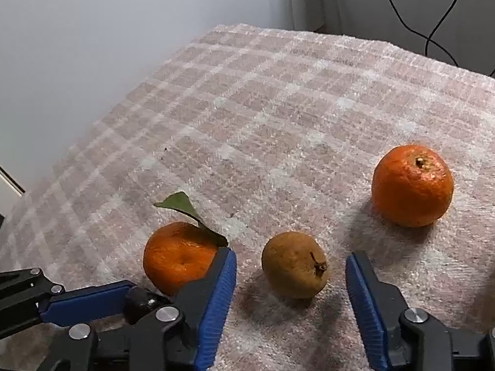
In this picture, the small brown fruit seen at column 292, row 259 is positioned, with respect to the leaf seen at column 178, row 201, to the right.
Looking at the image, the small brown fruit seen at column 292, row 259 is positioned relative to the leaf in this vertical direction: down.
